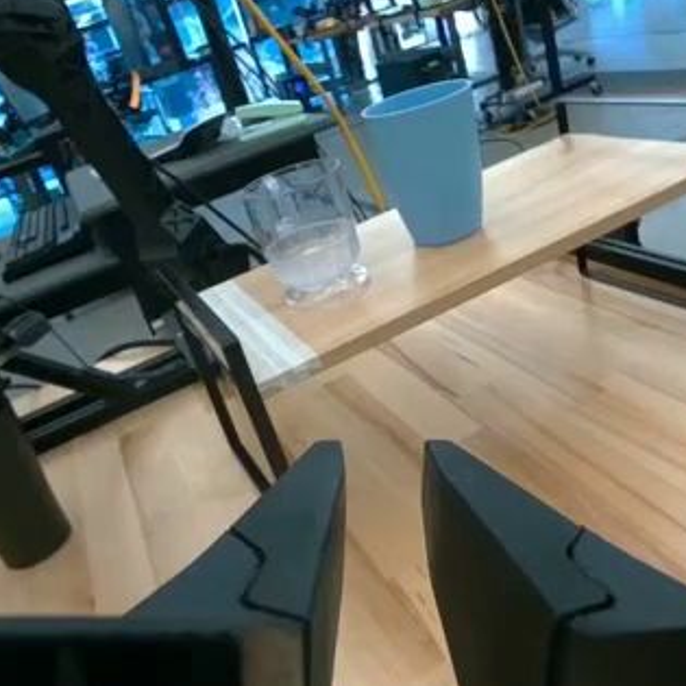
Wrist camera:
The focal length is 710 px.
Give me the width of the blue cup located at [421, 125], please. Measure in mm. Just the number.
72
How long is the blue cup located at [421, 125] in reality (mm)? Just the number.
115
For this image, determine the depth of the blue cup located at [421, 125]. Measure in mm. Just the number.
475
